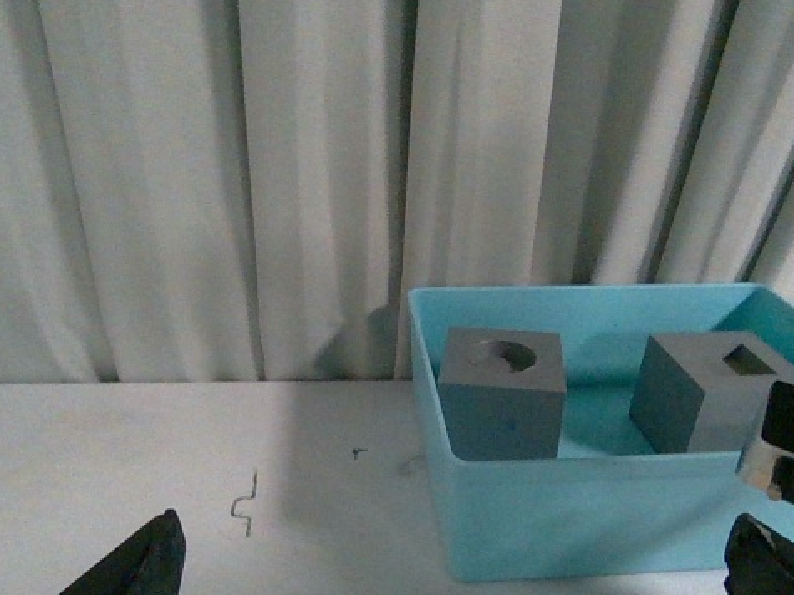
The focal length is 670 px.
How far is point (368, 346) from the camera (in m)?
0.62
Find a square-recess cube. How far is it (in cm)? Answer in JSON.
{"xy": [502, 386], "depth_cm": 46.1}
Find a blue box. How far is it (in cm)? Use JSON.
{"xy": [605, 508], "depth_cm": 38.9}
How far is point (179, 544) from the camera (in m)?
0.10
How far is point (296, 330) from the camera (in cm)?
59.8
